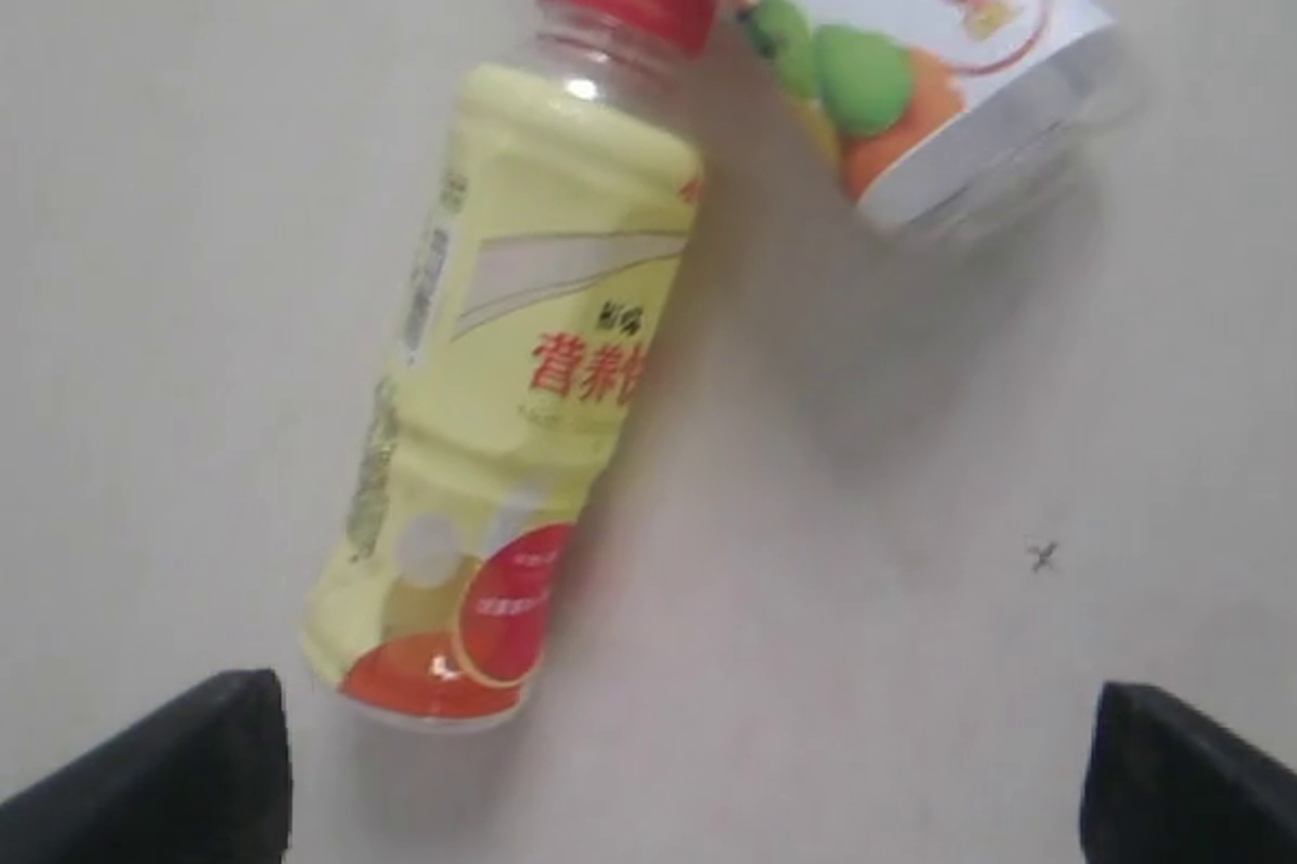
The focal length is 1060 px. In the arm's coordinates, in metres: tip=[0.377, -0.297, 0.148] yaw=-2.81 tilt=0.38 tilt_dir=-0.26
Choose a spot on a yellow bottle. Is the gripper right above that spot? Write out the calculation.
Yellow bottle: pixel (509, 414)
Where the gripper would land: (901, 502)
Gap right in the picture ~ -0.085 m
Gap up in the picture ~ 0.025 m
Picture right, in the arm's axes = (cos(yaw), sin(yaw)) = (cos(-2.81), sin(-2.81)) = (-0.946, -0.326)
Picture up, in the arm's axes = (-sin(yaw), cos(yaw)) = (0.326, -0.946)
Move = gap right * picture right + gap up * picture up = -0.085 * (-0.946, -0.326) + 0.025 * (0.326, -0.946) = (0.089, 0.004) m
New position = tip + move = (0.377, -0.297) + (0.089, 0.004) = (0.466, -0.293) m
Length of the move = sqrt(0.089**2 + 0.004**2) = 0.089 m
Lined up (within 0.02 m)? 0.089 >= 0.02, so no
